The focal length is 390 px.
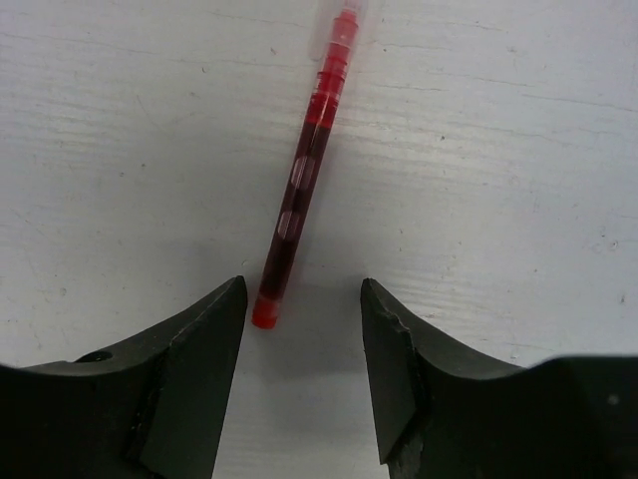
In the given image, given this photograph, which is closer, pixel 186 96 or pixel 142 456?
pixel 142 456

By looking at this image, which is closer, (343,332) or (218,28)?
(218,28)

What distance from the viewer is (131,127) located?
13.7cm

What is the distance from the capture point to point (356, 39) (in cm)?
13.2

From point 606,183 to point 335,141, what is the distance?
102 mm

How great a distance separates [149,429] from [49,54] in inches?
5.25

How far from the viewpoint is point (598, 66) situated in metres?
0.14

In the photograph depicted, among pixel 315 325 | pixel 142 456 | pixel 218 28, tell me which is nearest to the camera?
pixel 142 456

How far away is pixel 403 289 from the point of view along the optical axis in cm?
15.0

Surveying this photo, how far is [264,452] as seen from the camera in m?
0.16

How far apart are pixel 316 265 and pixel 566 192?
0.318 feet

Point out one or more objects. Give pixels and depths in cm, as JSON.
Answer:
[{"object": "table", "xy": [518, 160], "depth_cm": 14.1}, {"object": "thin red pen", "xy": [299, 190], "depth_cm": 13.5}]

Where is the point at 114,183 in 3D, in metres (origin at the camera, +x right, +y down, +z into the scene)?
(-0.074, -0.023, 0.141)

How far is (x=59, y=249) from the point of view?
5.71 inches

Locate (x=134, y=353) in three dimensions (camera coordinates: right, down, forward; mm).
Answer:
(-37, 22, 78)

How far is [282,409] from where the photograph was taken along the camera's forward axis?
159 mm

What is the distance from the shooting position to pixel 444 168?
0.14m

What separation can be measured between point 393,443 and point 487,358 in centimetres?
2.9
